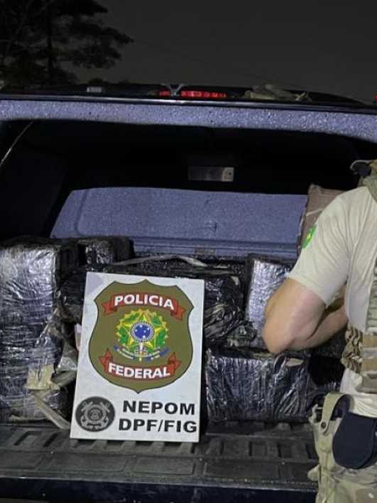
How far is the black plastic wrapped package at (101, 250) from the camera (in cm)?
381.4
